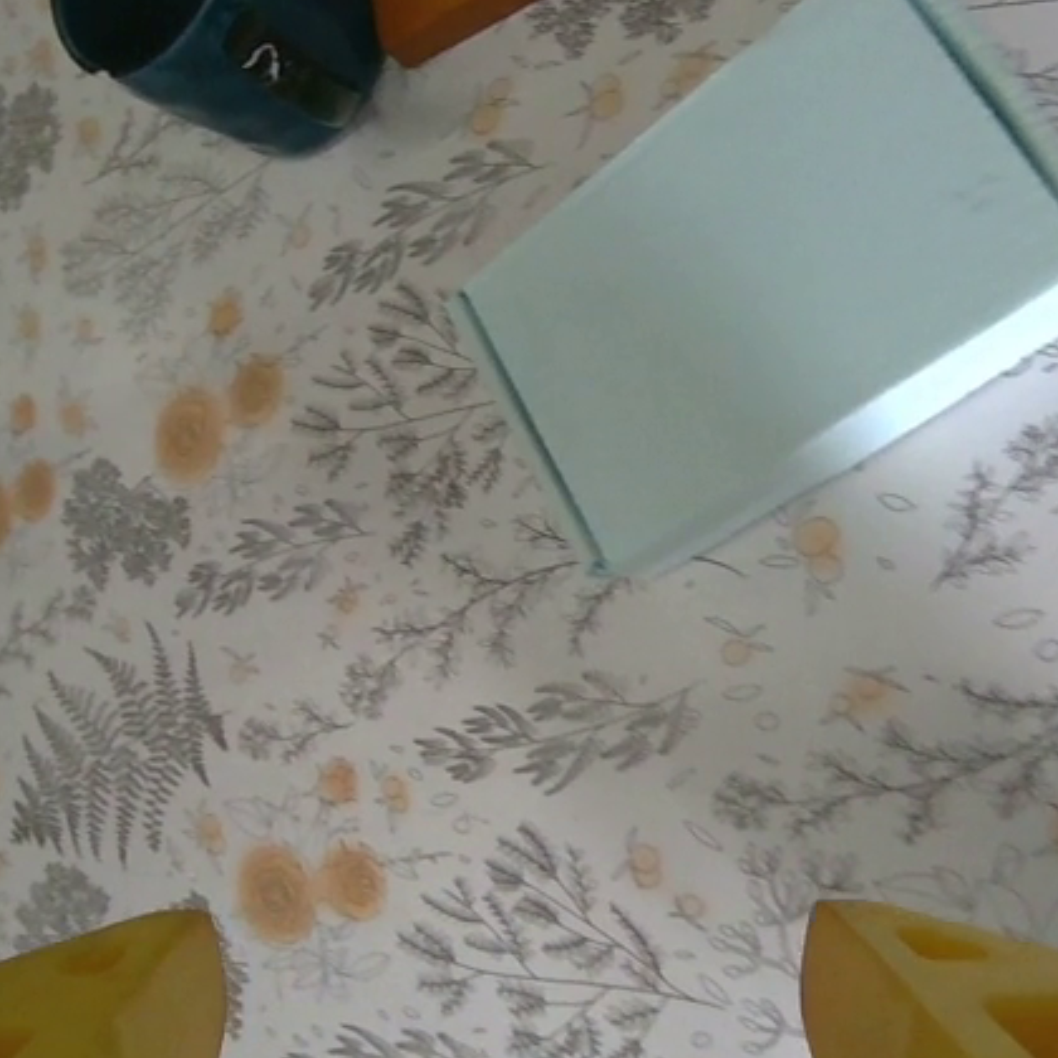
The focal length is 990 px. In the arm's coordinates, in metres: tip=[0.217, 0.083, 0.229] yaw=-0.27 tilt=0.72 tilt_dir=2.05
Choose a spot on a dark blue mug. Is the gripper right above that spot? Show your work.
Dark blue mug: pixel (268, 61)
Where the gripper would land: (894, 738)
Offset right in the image ~ -0.167 m
Offset up in the image ~ 0.214 m
Image right, in the arm's axes = (cos(yaw), sin(yaw)) = (cos(-0.27), sin(-0.27)) = (0.964, -0.267)
Image up, in the arm's axes = (-sin(yaw), cos(yaw)) = (0.267, 0.964)
Move = offset right * image right + offset up * image up = -0.167 * (0.964, -0.267) + 0.214 * (0.267, 0.964) = (-0.104, 0.251) m
New position = tip + move = (0.217, 0.083) + (-0.104, 0.251) = (0.113, 0.334) m
Length of the move = sqrt((-0.104)**2 + 0.251**2) = 0.272 m
Lined up (within 0.02 m)? 0.272 >= 0.02, so no
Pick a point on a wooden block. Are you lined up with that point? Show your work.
Wooden block: pixel (429, 13)
Where the gripper would land: (894, 738)
Offset right in the image ~ -0.141 m
Offset up in the image ~ 0.250 m
Image right, in the arm's axes = (cos(yaw), sin(yaw)) = (cos(-0.27), sin(-0.27)) = (0.964, -0.267)
Image up, in the arm's axes = (-sin(yaw), cos(yaw)) = (0.267, 0.964)
Move = offset right * image right + offset up * image up = -0.141 * (0.964, -0.267) + 0.250 * (0.267, 0.964) = (-0.069, 0.279) m
New position = tip + move = (0.217, 0.083) + (-0.069, 0.279) = (0.148, 0.362) m
Length of the move = sqrt((-0.069)**2 + 0.279**2) = 0.287 m
Lined up (within 0.02 m)? 0.287 >= 0.02, so no
